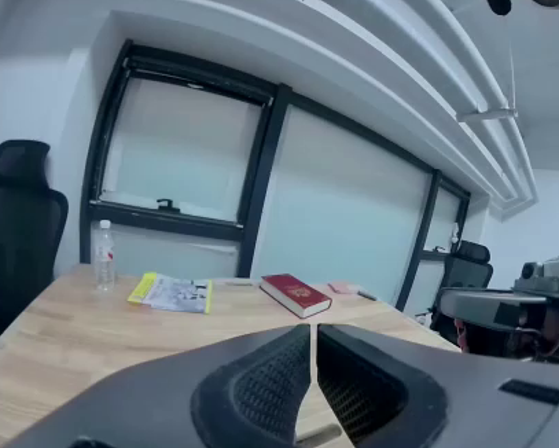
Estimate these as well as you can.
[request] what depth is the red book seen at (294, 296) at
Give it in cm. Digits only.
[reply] 79
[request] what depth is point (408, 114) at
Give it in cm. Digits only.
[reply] 115
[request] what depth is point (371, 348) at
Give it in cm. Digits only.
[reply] 7
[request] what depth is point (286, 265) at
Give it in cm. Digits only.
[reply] 143
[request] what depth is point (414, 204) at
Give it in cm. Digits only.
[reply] 179
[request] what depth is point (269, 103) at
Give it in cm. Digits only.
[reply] 112
